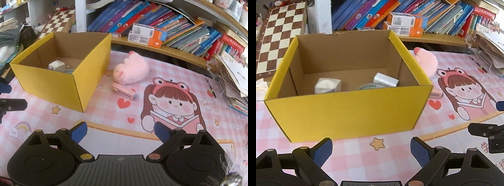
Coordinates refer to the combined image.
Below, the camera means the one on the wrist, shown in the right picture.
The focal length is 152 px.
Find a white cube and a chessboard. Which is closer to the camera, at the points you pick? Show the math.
White cube: pixel (327, 85), depth ≈ 31.1 cm
Chessboard: pixel (280, 33), depth ≈ 34.5 cm
Compare the depths: 31.1 < 34.5
Closer: white cube
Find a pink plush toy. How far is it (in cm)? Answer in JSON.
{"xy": [426, 62], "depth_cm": 36.2}
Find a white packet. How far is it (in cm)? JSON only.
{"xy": [385, 80], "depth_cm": 32.2}
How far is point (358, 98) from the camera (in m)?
0.198
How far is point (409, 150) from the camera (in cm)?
26.4
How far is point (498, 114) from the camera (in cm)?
34.1
